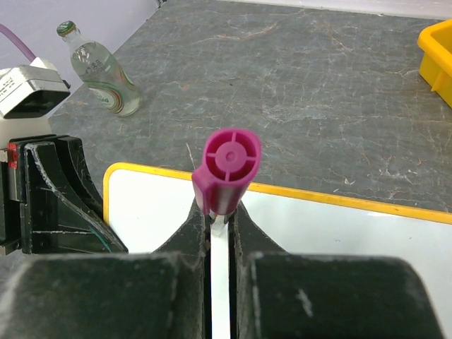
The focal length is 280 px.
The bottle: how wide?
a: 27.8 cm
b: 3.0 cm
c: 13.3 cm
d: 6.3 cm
d
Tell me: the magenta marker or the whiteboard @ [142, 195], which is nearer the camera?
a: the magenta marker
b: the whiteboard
a
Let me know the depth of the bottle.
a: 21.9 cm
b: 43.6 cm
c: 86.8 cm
b
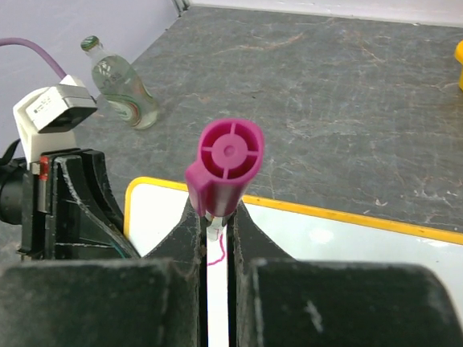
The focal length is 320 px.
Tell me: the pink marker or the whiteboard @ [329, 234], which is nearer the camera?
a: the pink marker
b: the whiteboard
a
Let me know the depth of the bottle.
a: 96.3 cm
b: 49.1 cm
b
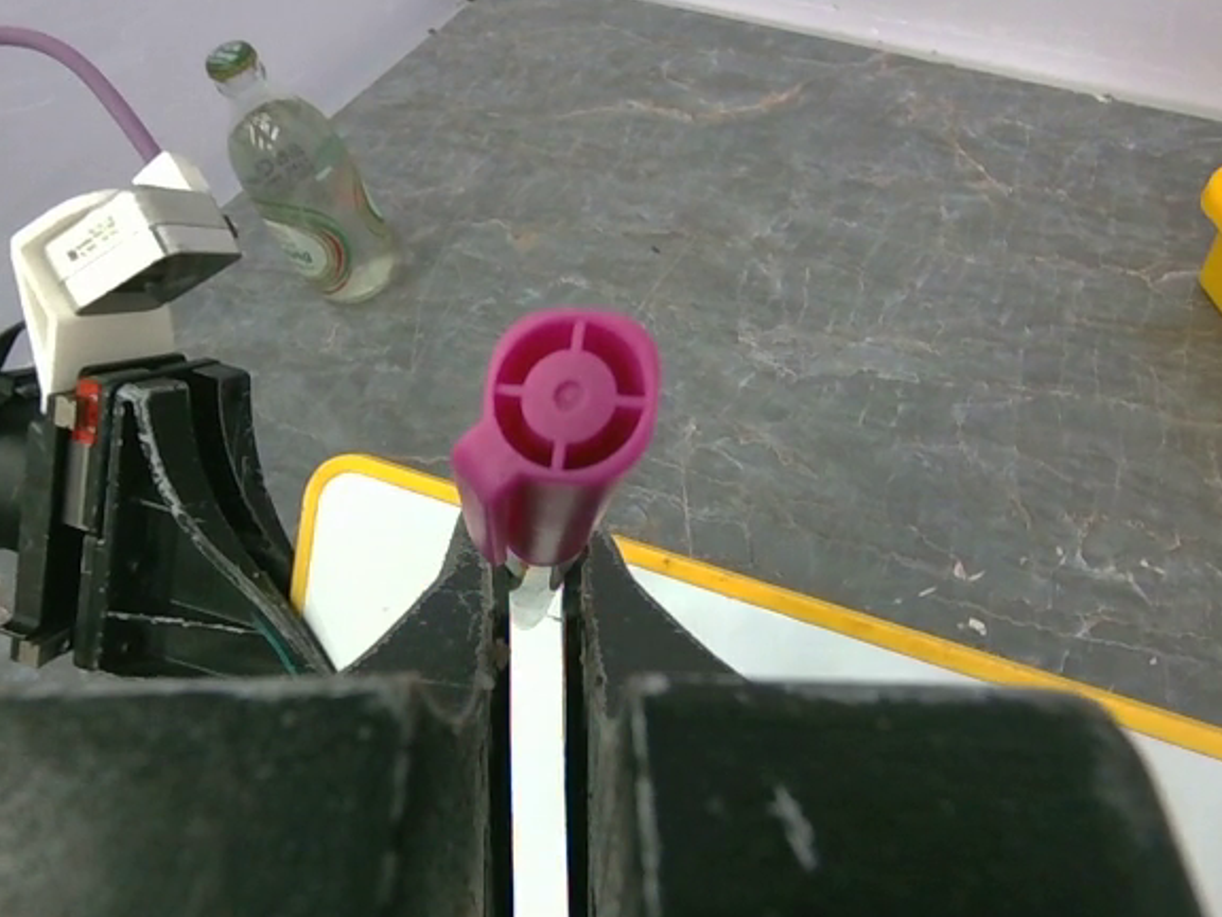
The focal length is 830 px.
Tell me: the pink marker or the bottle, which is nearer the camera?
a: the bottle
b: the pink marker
b
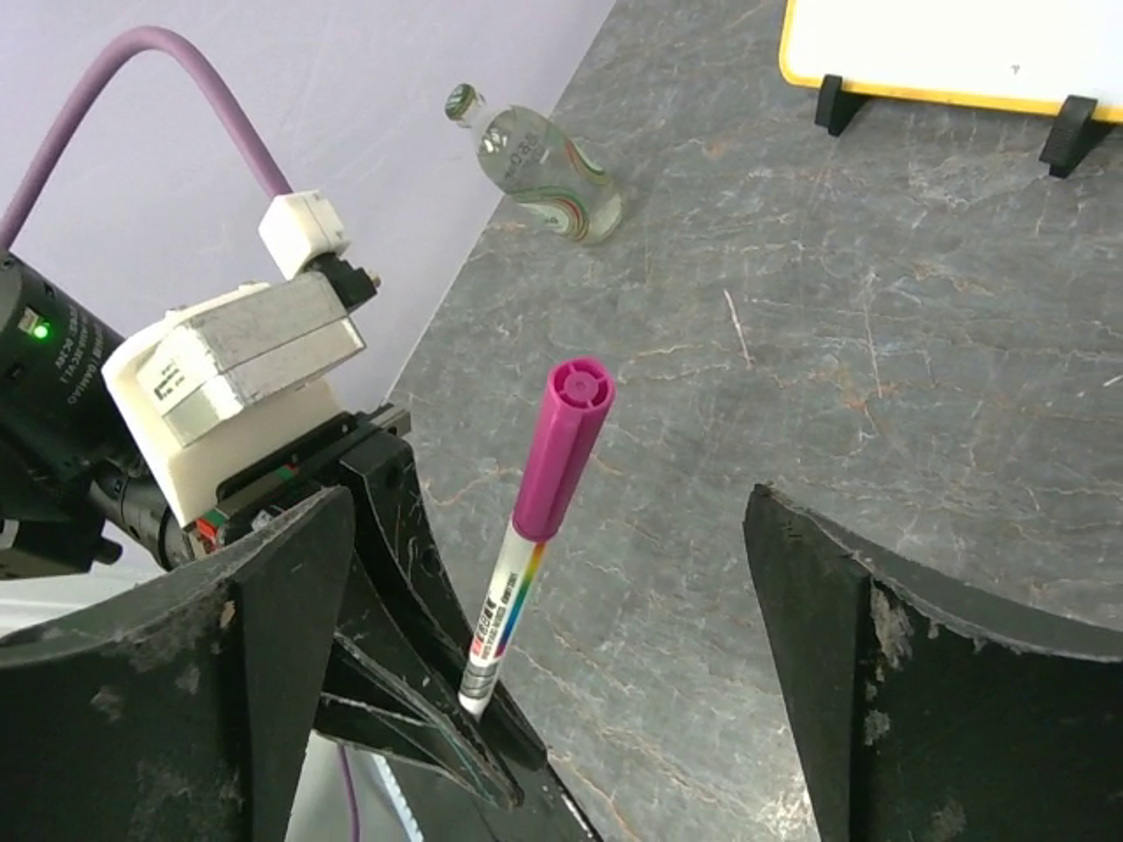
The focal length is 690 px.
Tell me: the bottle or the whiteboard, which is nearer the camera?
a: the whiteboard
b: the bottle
a
